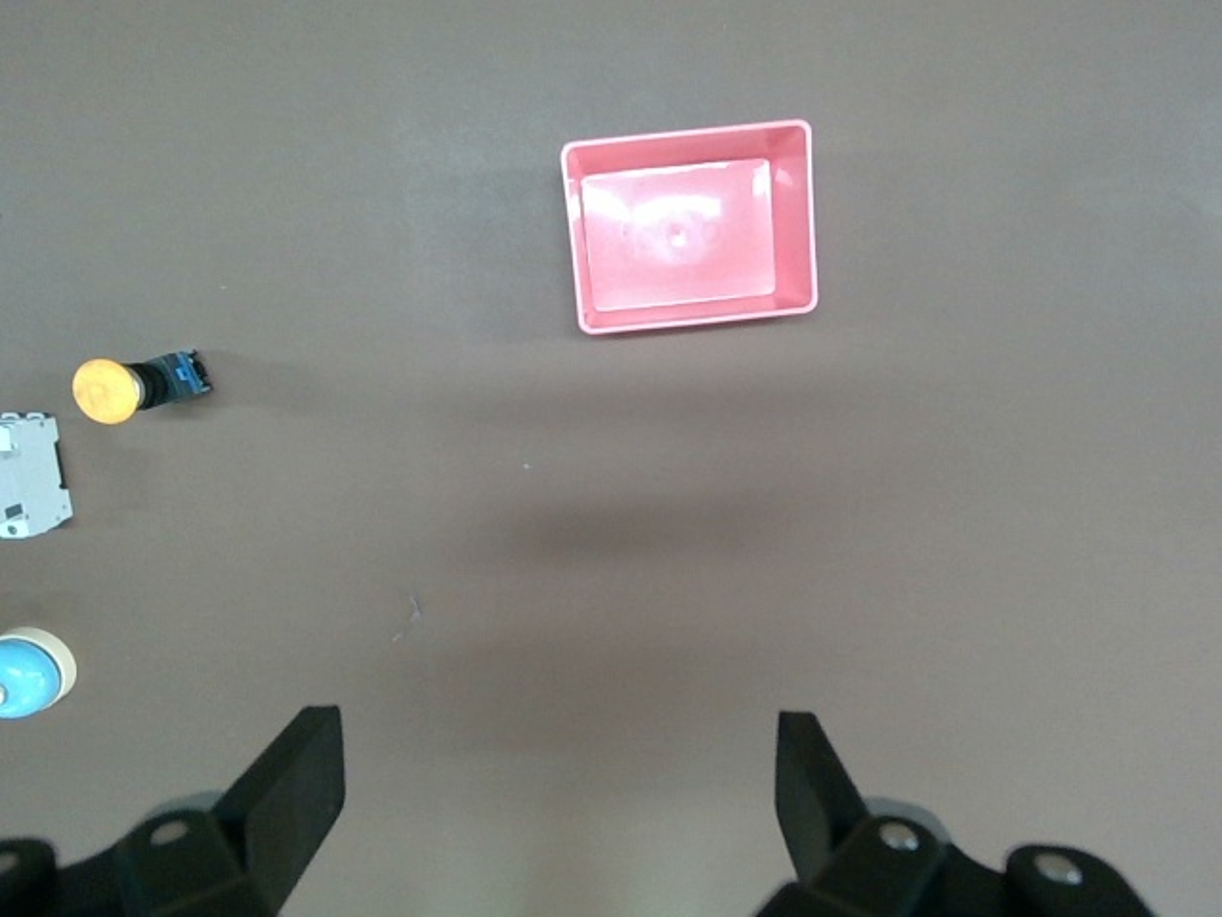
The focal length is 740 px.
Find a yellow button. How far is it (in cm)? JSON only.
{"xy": [107, 390], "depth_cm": 43.2}
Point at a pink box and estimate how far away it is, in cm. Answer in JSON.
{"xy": [690, 220], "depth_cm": 49.5}
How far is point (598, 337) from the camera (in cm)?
51.0
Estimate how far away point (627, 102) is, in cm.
47.8
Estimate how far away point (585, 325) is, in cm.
44.9
